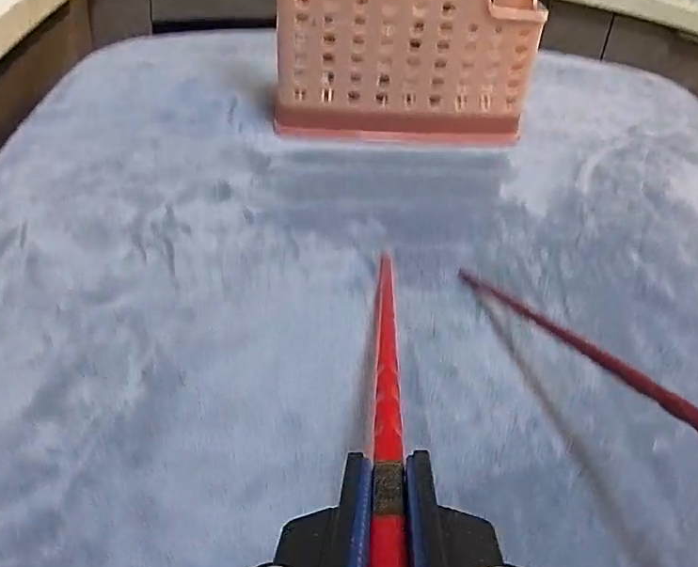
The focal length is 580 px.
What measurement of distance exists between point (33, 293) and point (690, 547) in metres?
0.342

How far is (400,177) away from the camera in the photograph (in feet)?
1.224

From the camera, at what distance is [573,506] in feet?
0.689

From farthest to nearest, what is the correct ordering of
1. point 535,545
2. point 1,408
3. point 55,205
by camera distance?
point 55,205, point 1,408, point 535,545

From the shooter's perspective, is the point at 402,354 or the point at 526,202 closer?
the point at 402,354

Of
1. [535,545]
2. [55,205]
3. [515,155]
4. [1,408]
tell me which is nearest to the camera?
[535,545]

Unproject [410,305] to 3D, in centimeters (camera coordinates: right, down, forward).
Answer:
(3.1, 1.1, 28.9)

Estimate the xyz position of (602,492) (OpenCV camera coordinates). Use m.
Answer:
(0.106, 0.087, 0.215)

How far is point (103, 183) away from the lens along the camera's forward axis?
35.6cm

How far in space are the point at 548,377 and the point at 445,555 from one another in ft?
0.630

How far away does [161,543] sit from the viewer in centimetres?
19.2

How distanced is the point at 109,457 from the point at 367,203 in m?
0.208

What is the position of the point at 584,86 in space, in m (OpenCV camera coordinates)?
(0.235, -0.204, 0.529)

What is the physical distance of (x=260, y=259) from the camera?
12.09 inches

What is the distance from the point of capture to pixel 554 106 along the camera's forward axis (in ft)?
1.570

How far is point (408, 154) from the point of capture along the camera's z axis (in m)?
0.396

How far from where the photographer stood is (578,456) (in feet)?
0.747

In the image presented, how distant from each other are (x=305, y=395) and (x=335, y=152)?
0.201 metres

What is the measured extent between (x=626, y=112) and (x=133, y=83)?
45.9 cm

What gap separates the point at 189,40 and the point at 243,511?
0.502 meters

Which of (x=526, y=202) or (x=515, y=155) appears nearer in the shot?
(x=526, y=202)

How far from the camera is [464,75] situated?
378 mm

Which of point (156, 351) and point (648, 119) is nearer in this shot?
point (156, 351)
